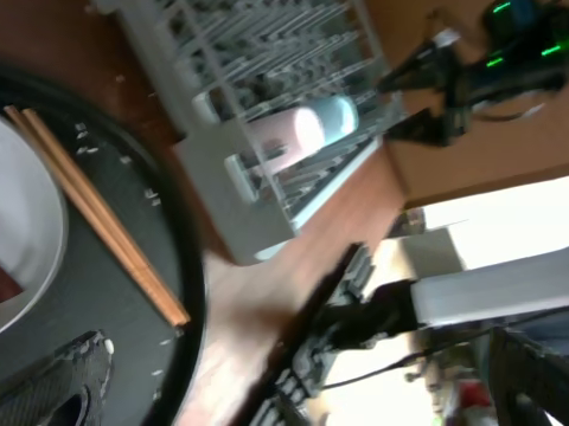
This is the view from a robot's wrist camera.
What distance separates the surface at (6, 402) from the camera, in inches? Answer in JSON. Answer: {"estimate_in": 2.6}
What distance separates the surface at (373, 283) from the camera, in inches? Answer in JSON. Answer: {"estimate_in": 28.1}
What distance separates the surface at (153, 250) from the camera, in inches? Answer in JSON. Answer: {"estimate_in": 15.7}
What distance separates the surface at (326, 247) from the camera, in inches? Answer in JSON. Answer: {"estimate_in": 25.5}
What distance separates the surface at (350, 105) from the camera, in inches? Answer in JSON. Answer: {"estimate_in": 21.7}
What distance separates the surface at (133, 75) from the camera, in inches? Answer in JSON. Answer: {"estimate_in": 17.0}
